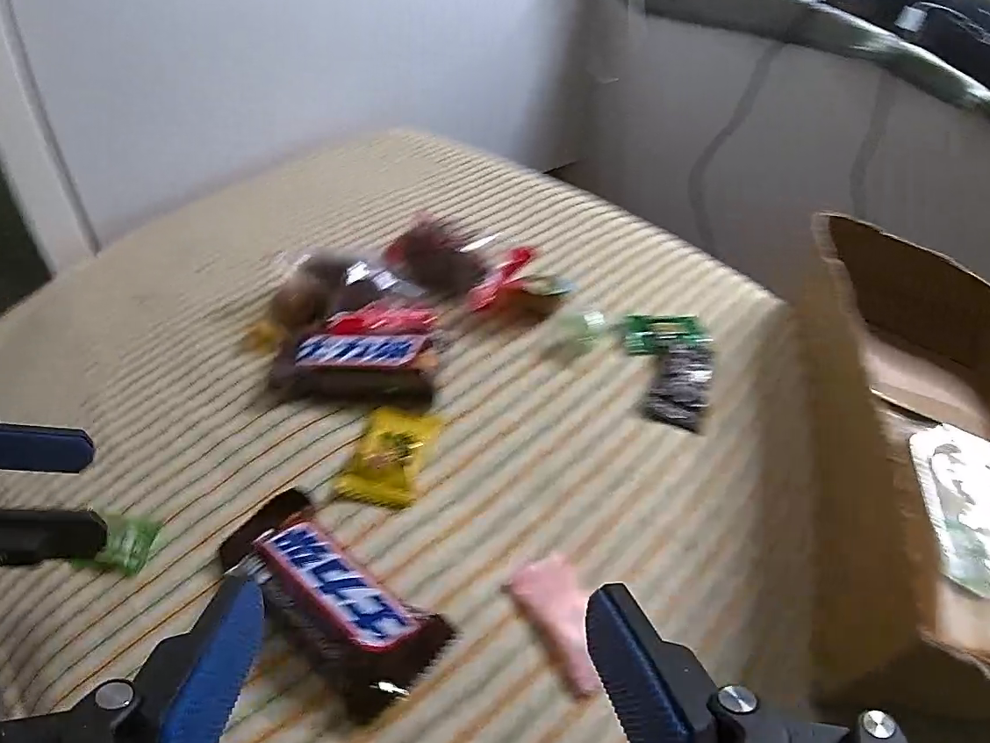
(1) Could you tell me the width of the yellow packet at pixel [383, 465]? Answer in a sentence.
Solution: I'd estimate 25 millimeters.
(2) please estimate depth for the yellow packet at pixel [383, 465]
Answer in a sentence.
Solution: The depth is 202 millimeters.
